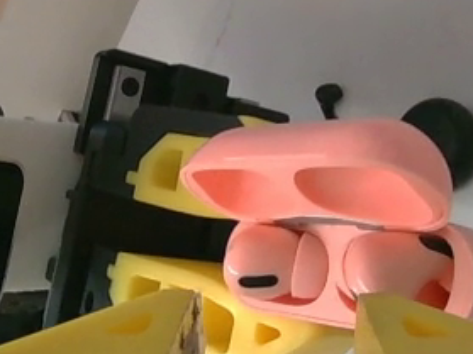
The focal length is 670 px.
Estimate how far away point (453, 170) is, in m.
0.314
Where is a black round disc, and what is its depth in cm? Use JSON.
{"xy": [446, 121], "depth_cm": 32.1}
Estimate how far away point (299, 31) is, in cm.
47.2
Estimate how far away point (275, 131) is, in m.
0.136
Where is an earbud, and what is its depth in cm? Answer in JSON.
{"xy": [273, 261], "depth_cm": 14.2}
